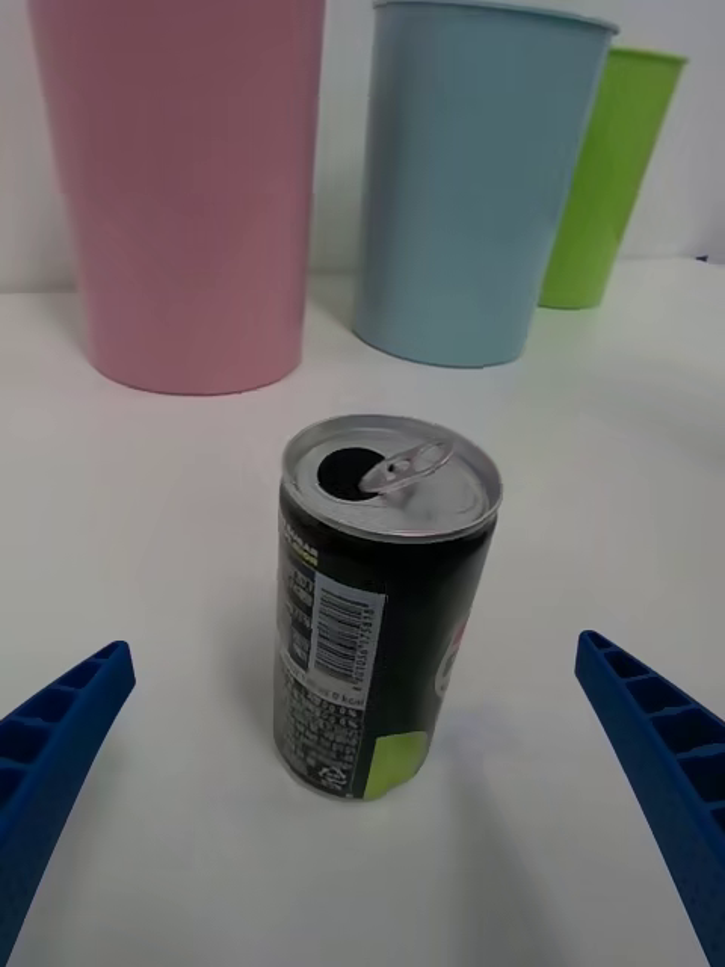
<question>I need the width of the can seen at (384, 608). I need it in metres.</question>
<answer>roughly 0.048 metres</answer>
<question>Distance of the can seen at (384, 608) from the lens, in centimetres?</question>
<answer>13.0 centimetres, roughly.</answer>
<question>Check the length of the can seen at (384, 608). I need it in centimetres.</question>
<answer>It comes to about 11.3 centimetres.</answer>
